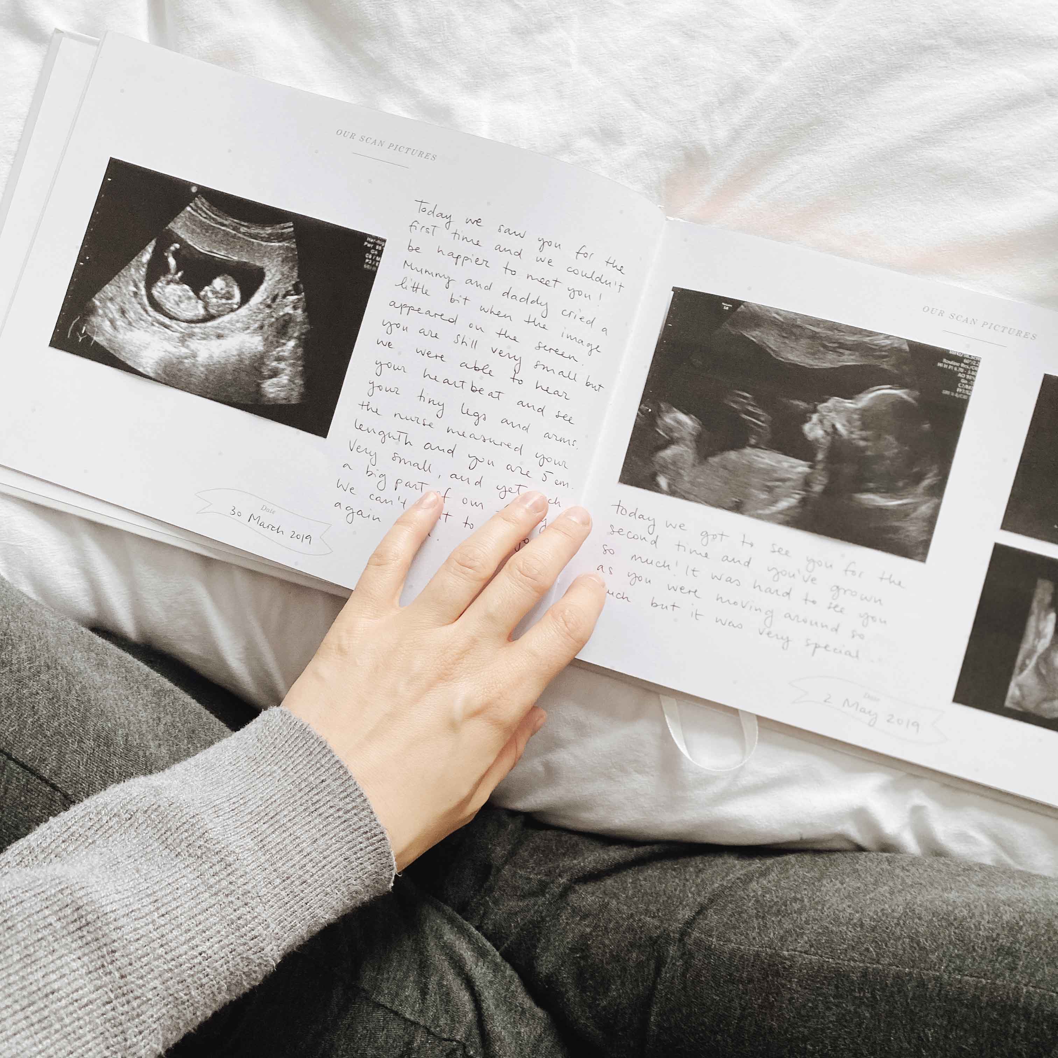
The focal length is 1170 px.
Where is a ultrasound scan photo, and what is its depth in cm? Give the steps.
Pixel: (801, 421)
Edges: (646, 386), (953, 456)
Size in the image = √((953 − 646)² + (456 − 386)²) = 315 px
Physical size ≈ 11.0 cm
Distance = focal length × physical size / size in the image = 1170 × 11.0 / 315 = 40.9 cm
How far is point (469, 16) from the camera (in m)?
0.420
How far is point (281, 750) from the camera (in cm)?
37.4
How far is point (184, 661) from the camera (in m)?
0.443
